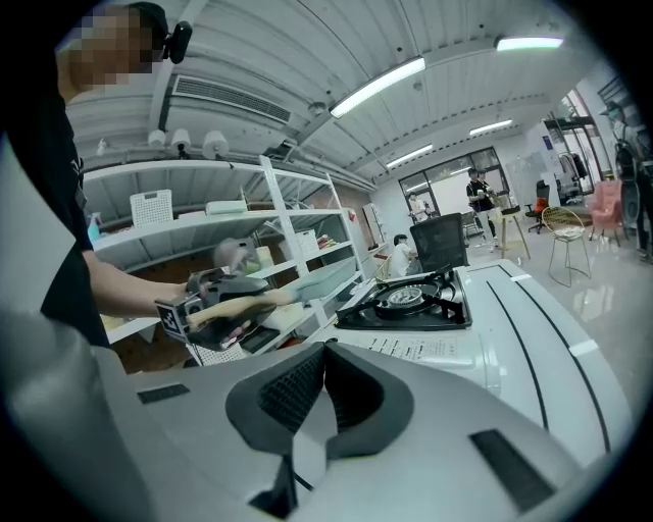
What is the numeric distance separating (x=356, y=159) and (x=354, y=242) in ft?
8.883

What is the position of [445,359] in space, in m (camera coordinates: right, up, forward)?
(0.113, -0.091, 0.112)

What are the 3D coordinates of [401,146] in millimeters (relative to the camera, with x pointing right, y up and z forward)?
(1725, 2759, 2844)

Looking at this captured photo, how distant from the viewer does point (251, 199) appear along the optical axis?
156.7 cm

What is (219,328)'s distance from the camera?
0.619 ft

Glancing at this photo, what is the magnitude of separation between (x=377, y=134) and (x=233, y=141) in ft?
8.885

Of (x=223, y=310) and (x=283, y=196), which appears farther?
(x=283, y=196)

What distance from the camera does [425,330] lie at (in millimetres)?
165

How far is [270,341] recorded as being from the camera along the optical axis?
2.837 ft

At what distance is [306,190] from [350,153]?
2159mm

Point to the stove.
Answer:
(408, 301)

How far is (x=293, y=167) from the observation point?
2.192m

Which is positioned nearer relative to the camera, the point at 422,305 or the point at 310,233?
the point at 422,305

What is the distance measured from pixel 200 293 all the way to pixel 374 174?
18.325 ft

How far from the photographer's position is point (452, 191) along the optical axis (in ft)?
12.637

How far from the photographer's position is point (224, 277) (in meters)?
0.234

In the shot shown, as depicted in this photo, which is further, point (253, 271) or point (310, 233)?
point (310, 233)

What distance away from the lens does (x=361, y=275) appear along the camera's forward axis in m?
2.050
